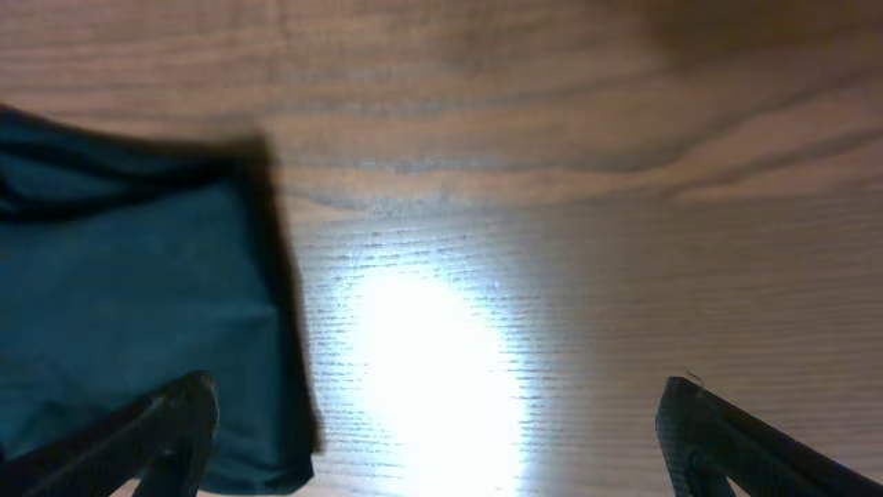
**Question:** How much does the wrist need to advance for the fingertips to be even with the black fabric at (x=148, y=296) (cm)? Round it. Spell it out.
**Answer:** Fourteen centimetres.

**Question:** How far left or right should I steer the arm to line up with the black fabric at (x=148, y=296) (cm)? Round it. Spell it out.
**Answer:** Sixteen centimetres left.

